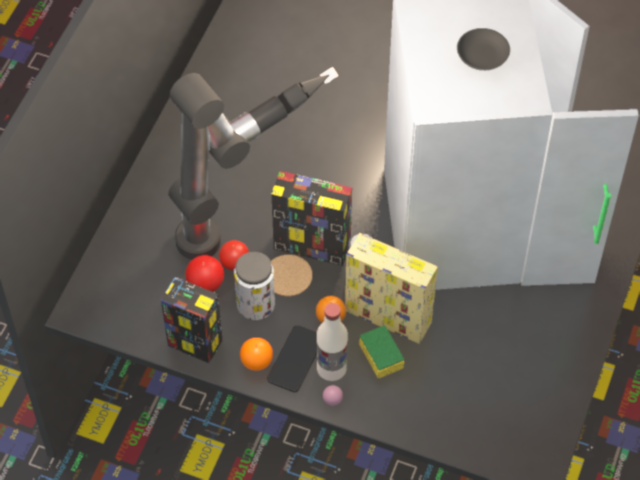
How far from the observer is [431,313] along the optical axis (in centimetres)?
342.8

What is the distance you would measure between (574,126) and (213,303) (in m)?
0.782

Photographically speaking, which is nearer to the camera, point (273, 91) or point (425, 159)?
point (425, 159)

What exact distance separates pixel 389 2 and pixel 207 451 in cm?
115.5

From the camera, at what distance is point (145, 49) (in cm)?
374.7

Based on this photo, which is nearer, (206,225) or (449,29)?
(449,29)

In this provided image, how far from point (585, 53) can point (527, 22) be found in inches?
29.11

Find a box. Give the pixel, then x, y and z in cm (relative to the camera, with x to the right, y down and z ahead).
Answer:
(311, 217), at (-1.7, -4.6, 342.3)

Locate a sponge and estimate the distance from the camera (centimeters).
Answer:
(381, 351), 338.9 centimeters

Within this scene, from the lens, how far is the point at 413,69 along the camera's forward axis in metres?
3.092

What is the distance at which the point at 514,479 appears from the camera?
3277 mm

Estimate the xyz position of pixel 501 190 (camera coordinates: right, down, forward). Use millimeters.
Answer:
(348, -95, 3225)

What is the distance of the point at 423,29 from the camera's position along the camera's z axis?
3144 millimetres

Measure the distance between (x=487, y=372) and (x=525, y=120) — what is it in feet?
1.992

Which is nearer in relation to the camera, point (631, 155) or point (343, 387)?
point (343, 387)

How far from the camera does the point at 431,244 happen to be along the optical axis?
3364 millimetres

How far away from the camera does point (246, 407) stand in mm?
4107

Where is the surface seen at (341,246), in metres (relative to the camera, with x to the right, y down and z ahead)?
(0.045, 0.013, 3.482)

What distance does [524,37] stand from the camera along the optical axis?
10.281 feet
